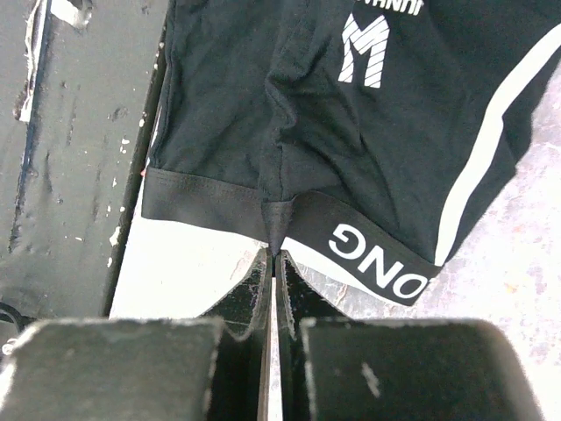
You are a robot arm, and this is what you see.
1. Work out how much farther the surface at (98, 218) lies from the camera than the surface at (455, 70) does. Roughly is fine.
3 centimeters
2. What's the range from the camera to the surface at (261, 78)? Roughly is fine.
19 centimeters
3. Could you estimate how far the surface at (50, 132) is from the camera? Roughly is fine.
20 centimeters
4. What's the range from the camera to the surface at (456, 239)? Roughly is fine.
19 centimeters
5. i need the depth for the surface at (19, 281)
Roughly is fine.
22 centimeters
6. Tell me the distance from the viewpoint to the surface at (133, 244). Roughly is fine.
21 centimeters
